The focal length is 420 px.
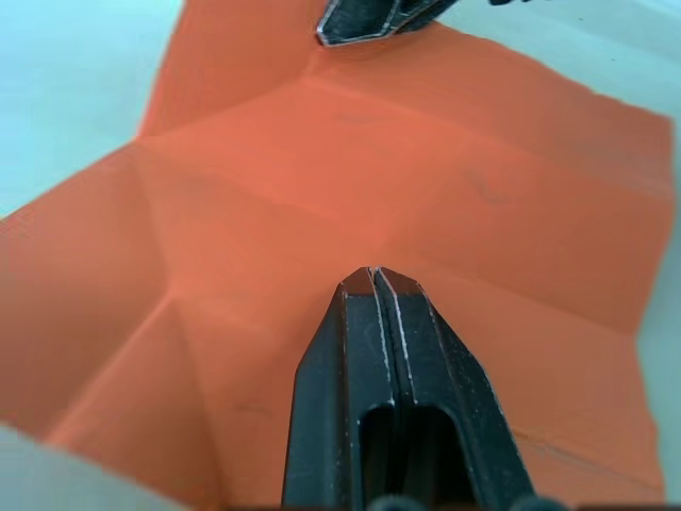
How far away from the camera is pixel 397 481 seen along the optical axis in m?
0.061

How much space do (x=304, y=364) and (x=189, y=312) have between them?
39mm

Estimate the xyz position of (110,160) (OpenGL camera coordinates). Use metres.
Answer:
(-0.061, 0.025, -0.109)

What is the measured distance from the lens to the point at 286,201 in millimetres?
114

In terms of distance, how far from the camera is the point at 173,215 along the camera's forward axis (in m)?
0.105

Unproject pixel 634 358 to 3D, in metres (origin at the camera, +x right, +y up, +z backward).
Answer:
(0.072, -0.025, -0.102)

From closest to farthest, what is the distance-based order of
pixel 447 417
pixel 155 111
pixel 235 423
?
pixel 447 417 → pixel 235 423 → pixel 155 111

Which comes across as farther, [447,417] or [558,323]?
[558,323]

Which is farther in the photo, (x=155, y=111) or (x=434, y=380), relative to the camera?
(x=155, y=111)

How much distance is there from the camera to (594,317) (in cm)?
10.7

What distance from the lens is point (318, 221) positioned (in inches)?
4.43

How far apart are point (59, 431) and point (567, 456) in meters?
0.096

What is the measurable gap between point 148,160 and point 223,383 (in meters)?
0.064

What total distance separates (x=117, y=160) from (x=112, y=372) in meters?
0.057

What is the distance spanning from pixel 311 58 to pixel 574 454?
12.9 centimetres

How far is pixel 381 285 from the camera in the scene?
0.261 feet

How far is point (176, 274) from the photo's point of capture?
9.7 cm

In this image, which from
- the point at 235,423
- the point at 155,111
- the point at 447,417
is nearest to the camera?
the point at 447,417

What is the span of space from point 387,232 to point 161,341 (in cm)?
6.1

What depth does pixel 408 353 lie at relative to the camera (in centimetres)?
6.4

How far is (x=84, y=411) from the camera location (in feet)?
0.247

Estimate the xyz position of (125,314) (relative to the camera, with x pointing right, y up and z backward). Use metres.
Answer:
(-0.046, -0.013, -0.089)

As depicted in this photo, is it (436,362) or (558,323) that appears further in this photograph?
(558,323)
